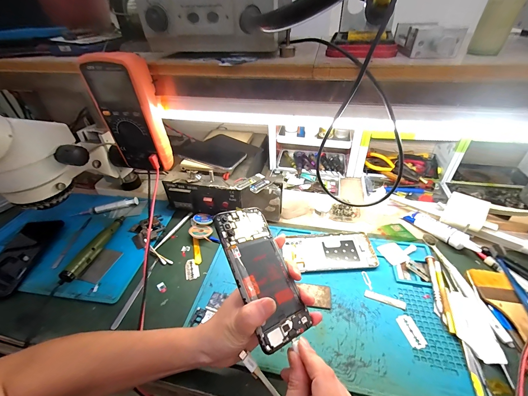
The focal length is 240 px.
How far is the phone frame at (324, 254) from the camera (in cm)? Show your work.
Opposite edges: (283, 256), (374, 250)
Physical span across the view ~ 16.6 cm
Span in pixels = sqrt((374 - 283)**2 + (256 - 250)**2) = 91 px
Distance = focal length * physical span / span in pixels = 240 * 16.6 / 91 = 43.8 cm
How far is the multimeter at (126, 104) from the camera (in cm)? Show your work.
Opposite edges: (107, 52), (149, 170)
Physical span across the view ~ 19.9 cm
Span in pixels = sqrt((149 - 107)**2 + (170 - 52)**2) = 125 px
Distance = focal length * physical span / span in pixels = 240 * 19.9 / 125 = 38.2 cm
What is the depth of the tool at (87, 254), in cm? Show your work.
Opposite edges: (122, 216), (60, 285)
Physical span across the view ~ 17.2 cm
Span in pixels = sqrt((122 - 60)**2 + (285 - 216)**2) = 93 px
Distance = focal length * physical span / span in pixels = 240 * 17.2 / 93 = 44.4 cm
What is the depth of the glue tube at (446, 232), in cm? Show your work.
Opposite edges: (407, 214), (482, 251)
Physical span across the view ~ 15.7 cm
Span in pixels = sqrt((482 - 407)**2 + (251 - 214)**2) = 84 px
Distance = focal length * physical span / span in pixels = 240 * 15.7 / 84 = 44.9 cm
